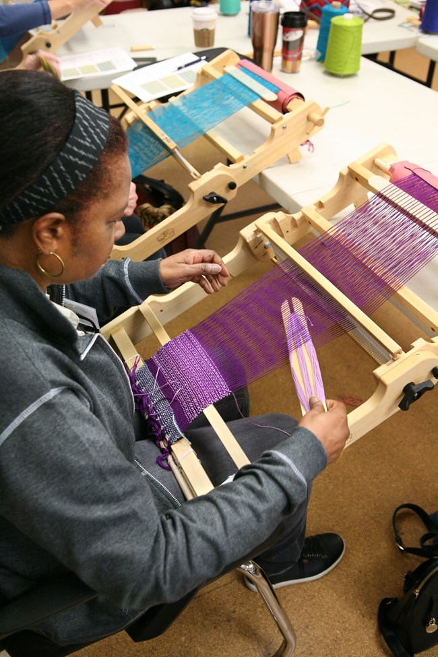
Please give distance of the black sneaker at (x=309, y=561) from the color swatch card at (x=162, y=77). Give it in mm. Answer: The color swatch card at (x=162, y=77) lies at a distance from the black sneaker at (x=309, y=561) of about 1357 millimetres.
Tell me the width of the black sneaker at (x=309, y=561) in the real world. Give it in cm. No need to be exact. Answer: Width-wise, the black sneaker at (x=309, y=561) comes in at 9 centimetres.
